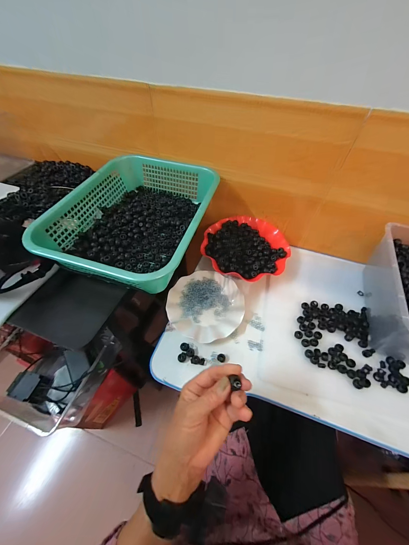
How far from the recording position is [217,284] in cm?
55.7

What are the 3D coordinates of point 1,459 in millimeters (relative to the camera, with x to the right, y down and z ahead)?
(-914, 840, 958)

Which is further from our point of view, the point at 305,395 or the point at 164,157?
the point at 164,157

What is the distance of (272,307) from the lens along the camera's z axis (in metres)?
0.535

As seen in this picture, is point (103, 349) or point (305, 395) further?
point (103, 349)

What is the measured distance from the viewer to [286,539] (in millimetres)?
344

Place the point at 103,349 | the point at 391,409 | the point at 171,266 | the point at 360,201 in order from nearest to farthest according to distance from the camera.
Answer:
the point at 171,266, the point at 391,409, the point at 360,201, the point at 103,349

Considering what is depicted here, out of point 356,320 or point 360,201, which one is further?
point 360,201

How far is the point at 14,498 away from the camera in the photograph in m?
1.027

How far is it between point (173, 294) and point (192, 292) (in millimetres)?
47

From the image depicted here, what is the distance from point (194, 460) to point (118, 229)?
1.513 feet

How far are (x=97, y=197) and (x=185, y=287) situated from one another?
31.6cm

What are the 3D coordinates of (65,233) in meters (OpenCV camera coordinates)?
(-0.307, -0.087, 0.473)

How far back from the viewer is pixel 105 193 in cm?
56.1

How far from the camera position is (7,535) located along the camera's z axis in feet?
3.190

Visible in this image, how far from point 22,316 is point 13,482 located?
49.61 inches

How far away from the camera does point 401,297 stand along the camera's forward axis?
38.1cm

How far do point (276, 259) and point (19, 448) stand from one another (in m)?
1.463

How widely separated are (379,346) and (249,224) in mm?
424

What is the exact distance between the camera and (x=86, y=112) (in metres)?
0.880

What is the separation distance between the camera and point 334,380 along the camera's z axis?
428 mm

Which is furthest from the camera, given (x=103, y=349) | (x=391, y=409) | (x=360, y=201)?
(x=103, y=349)

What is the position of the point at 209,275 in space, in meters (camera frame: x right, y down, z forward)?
(0.013, 0.008, 0.569)
